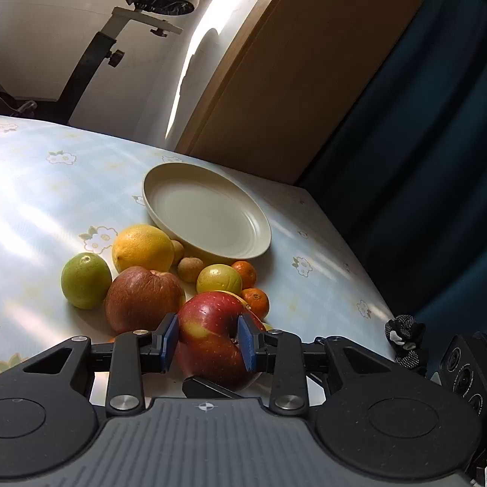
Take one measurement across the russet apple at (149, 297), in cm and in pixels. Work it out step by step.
Real size: about 6.1 cm
Opposite edges: (104, 301), (185, 294)
Size in the image = sqrt((185 - 104)^2 + (301 - 294)^2) = 81 px
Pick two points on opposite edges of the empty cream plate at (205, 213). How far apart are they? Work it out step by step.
Real size: about 18.2 cm
Opposite edges: (155, 167), (254, 258)
Size in the image = sqrt((254 - 155)^2 + (258 - 167)^2) = 134 px
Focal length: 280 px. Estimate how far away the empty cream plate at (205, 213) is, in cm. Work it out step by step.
Distance = focal length * real size / size in the image = 280 * 18.2 / 134 = 38.0 cm
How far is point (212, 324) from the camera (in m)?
0.143
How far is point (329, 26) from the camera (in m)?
0.371
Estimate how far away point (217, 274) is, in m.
0.263
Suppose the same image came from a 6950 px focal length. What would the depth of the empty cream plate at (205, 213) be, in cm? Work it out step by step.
Distance = focal length * real size / size in the image = 6950 * 18.2 / 134 = 944.0 cm
